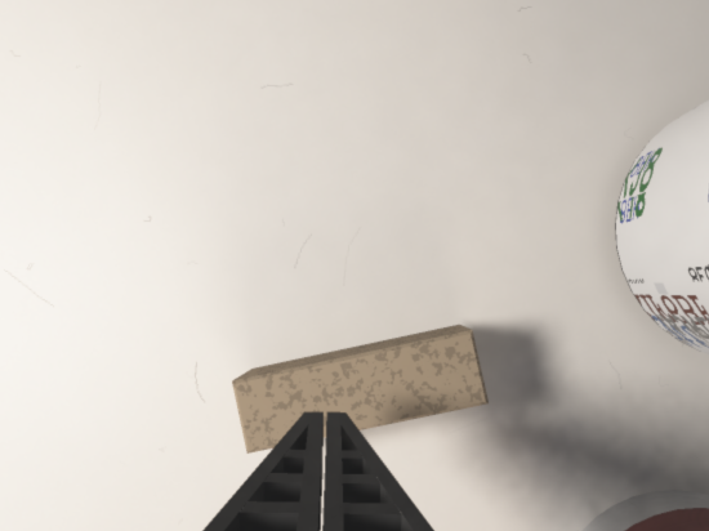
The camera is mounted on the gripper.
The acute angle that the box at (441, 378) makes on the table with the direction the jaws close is 13°.
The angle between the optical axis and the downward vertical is 3°.
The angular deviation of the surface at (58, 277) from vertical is 90°.
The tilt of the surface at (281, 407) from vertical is 90°.
